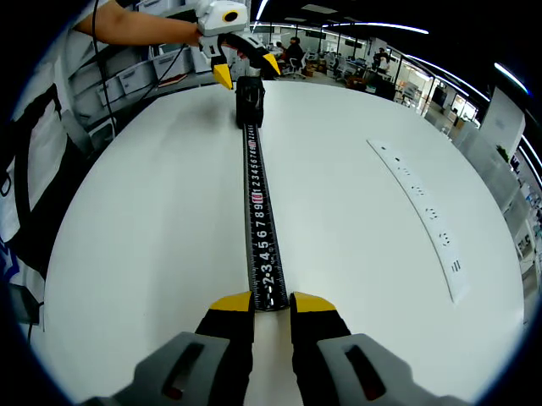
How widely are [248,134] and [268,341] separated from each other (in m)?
0.25

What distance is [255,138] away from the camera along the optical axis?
0.23m

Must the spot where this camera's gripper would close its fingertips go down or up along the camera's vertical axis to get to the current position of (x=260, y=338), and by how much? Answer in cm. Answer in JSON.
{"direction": "down", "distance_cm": 3.2}

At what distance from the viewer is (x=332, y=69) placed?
3951mm

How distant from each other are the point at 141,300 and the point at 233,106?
38.7 centimetres

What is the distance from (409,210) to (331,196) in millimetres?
114

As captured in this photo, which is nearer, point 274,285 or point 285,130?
point 274,285

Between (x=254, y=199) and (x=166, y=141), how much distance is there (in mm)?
218

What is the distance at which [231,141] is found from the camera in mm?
248

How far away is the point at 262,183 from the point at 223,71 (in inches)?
7.36

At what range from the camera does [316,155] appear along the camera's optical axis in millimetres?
234

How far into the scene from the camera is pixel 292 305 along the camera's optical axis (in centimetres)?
9.6

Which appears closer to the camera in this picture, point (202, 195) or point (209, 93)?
point (202, 195)

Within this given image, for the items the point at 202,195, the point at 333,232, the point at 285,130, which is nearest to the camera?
the point at 333,232

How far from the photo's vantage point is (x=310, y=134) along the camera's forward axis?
0.883 ft

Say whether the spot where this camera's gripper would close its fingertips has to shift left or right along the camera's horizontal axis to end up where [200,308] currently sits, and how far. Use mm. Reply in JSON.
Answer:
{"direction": "left", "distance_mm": 61}

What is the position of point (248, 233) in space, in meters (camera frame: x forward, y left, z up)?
(0.148, 0.021, -0.020)

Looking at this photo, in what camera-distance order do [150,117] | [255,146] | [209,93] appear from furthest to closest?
1. [209,93]
2. [150,117]
3. [255,146]

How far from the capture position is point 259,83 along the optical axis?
0.750 ft

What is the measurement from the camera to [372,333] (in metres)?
0.10

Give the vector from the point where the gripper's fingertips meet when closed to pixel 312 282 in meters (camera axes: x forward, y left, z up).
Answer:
(0.007, -0.027, 0.003)

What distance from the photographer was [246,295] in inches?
3.85

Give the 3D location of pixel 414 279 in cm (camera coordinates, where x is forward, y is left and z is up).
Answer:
(12.8, -14.3, -7.2)

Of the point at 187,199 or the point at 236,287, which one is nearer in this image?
the point at 236,287

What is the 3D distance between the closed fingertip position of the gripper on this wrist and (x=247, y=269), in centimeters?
3.0

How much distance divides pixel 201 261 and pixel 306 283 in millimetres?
89

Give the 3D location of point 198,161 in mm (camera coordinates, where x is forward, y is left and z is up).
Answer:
(217, 100, 63)
